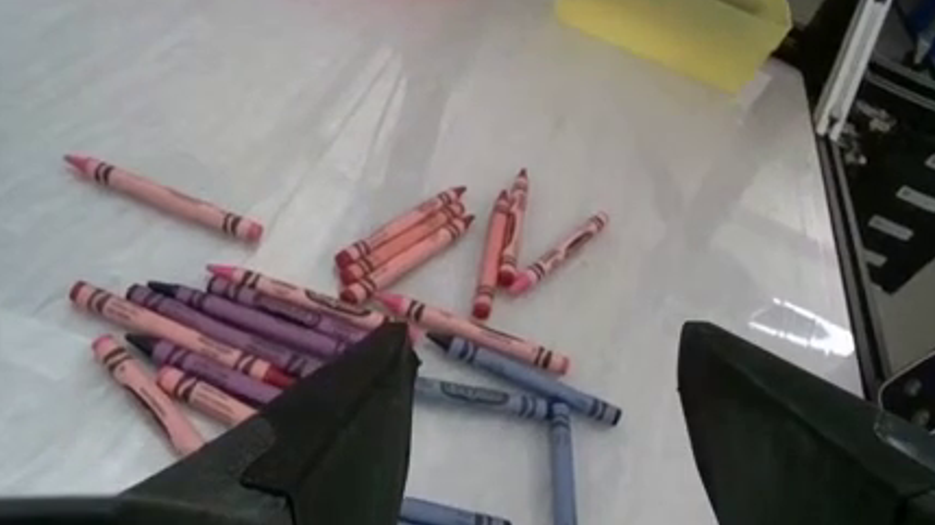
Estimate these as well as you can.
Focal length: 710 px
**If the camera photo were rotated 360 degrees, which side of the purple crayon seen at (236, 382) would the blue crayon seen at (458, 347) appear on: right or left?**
right

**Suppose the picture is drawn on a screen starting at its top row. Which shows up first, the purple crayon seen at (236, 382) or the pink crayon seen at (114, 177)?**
the pink crayon

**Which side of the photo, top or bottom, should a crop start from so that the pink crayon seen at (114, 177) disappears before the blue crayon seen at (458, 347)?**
top

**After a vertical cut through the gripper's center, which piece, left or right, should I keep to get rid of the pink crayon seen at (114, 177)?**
right

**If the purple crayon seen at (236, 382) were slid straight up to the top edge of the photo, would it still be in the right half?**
no

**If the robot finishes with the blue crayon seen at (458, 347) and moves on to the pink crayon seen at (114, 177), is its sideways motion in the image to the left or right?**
left

